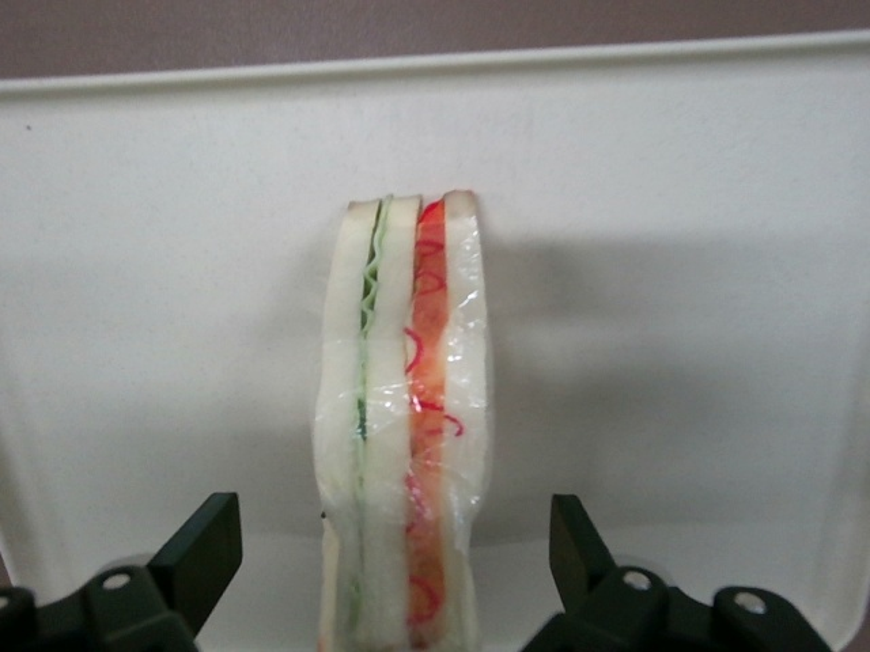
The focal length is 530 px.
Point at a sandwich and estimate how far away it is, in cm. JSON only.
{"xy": [404, 408], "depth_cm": 14.2}
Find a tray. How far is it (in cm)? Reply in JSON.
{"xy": [680, 270], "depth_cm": 19.8}
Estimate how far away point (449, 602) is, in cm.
14.3
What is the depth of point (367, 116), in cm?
18.4
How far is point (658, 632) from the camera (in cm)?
9.5
